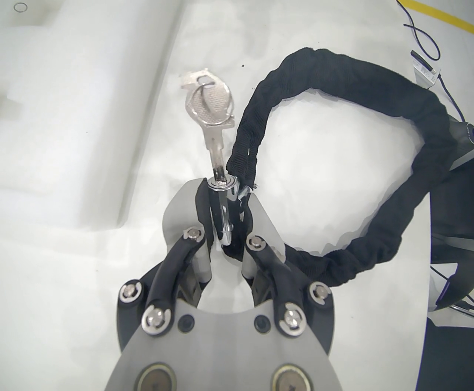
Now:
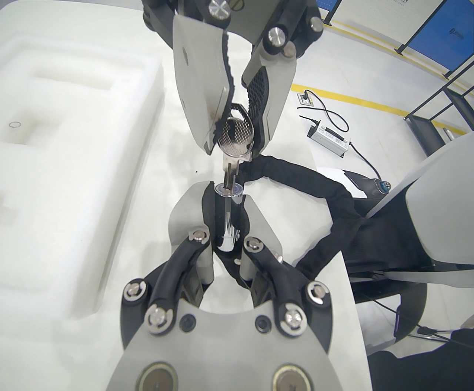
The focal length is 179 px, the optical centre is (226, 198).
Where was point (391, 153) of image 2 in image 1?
out of view
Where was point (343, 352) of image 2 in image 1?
[400, 314]
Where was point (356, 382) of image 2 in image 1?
[405, 348]
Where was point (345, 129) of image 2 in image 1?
[435, 56]
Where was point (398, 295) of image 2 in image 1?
[455, 264]
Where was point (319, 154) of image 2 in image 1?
hidden
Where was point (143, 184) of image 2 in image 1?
[170, 81]
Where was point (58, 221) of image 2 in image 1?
[63, 113]
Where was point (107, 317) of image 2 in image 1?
[131, 233]
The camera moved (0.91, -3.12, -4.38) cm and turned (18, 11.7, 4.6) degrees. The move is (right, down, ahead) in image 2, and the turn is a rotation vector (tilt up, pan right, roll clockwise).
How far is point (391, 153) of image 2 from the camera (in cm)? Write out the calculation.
Match in image 1: out of view, so can't triangulate
Estimated depth: about 142.2 cm
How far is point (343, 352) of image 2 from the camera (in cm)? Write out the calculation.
Match in image 1: (400, 314)
Lens distortion: too large to triangulate
Estimated depth: about 18.3 cm
